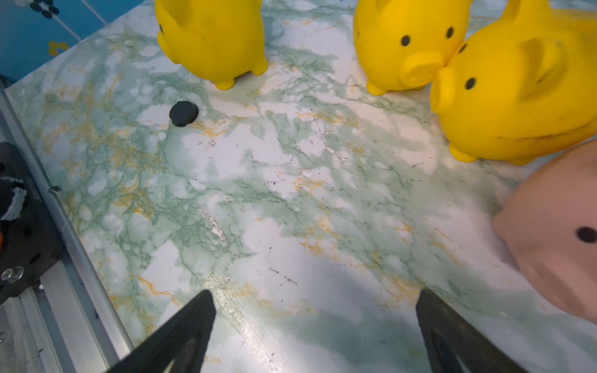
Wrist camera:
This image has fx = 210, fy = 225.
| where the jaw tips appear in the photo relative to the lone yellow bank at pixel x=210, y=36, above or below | below |
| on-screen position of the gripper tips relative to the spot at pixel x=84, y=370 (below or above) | above |
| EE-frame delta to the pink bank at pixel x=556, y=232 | right: 137 mm / up: 12 mm / forward: 31 mm |
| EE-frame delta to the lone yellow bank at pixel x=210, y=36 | left: 107 mm / up: 119 mm / forward: 195 mm |
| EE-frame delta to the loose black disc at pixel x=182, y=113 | left: 163 mm / up: 44 mm / forward: 207 mm |
